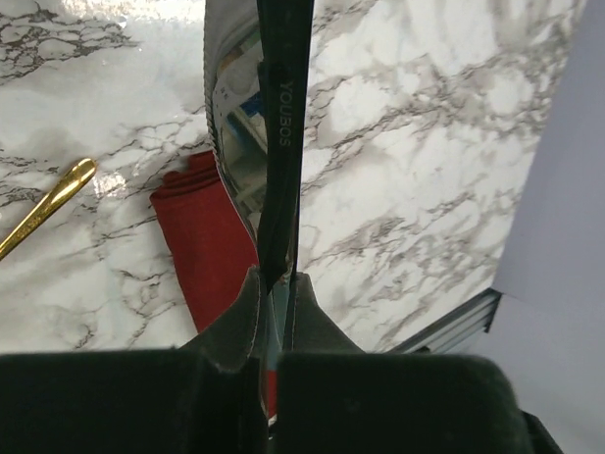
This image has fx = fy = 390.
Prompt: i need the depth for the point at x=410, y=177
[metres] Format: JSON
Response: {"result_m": 0.395}

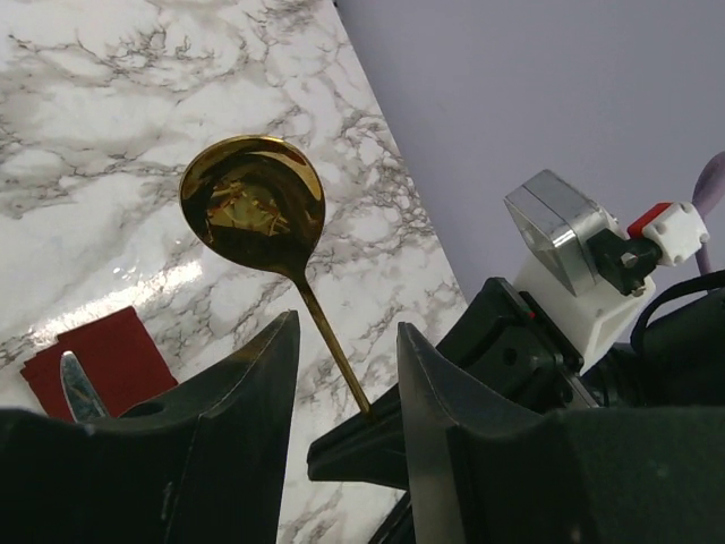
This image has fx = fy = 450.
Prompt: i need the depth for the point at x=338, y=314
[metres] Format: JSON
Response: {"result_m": 0.569}

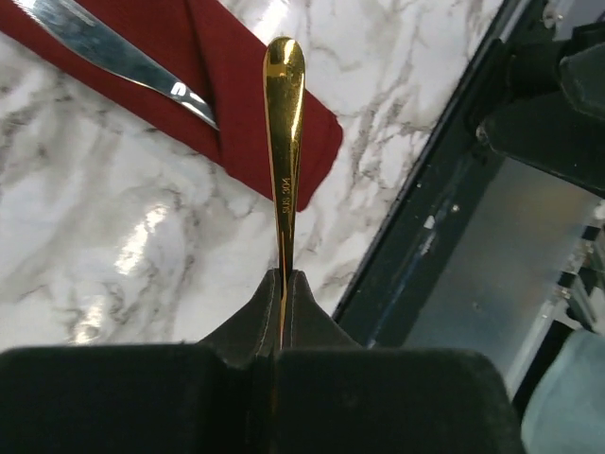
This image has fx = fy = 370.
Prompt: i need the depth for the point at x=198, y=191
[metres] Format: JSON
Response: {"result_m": 0.275}

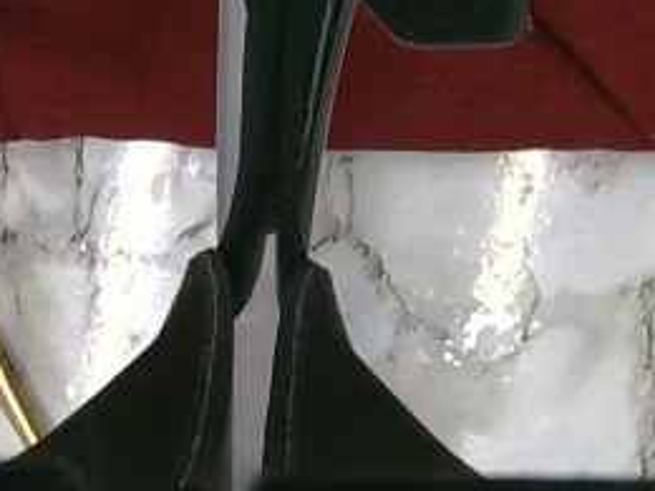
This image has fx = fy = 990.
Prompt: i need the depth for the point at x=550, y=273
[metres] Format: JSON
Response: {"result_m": 0.274}

